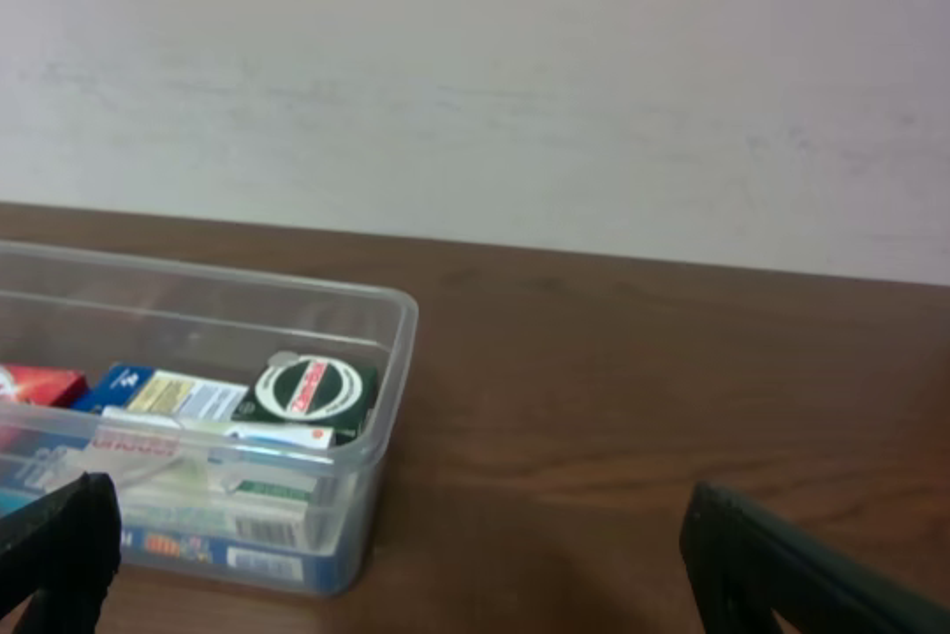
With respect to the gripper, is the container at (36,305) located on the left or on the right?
left
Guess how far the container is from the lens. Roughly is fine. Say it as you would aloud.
thirty-five centimetres
